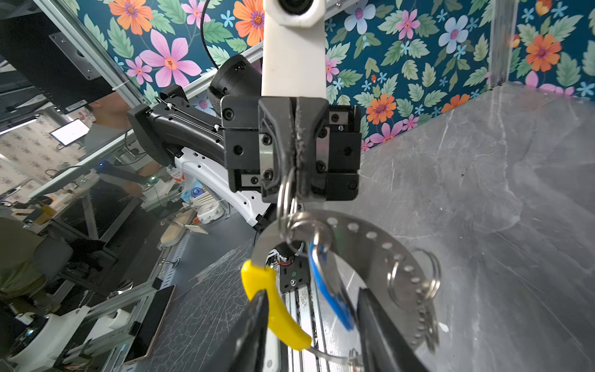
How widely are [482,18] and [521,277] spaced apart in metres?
0.674

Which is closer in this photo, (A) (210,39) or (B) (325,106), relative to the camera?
(B) (325,106)

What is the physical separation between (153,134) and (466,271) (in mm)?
558

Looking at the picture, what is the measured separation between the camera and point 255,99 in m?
0.139

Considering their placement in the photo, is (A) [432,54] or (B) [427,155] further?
(A) [432,54]

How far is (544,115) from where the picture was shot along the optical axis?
50.0 centimetres

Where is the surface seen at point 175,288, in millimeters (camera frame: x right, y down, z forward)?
(-400, 299, 610)

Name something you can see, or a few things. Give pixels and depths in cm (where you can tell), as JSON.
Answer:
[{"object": "blue-tagged key", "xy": [334, 299], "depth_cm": 8.4}, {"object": "yellow sleeve", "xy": [273, 299]}, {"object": "small split ring", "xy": [285, 193]}, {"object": "keyring", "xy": [370, 238]}]

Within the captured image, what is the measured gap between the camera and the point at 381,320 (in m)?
0.067

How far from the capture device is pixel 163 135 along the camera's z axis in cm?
33.2

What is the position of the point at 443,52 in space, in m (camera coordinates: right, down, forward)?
(0.403, -0.367, 0.644)

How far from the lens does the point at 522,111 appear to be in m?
0.538

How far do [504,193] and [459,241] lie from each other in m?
0.138

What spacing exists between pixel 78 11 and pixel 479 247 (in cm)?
95.7

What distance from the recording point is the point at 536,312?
0.927 feet

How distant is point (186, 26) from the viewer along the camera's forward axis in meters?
0.522

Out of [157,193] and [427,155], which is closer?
[427,155]

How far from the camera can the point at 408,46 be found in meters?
0.622
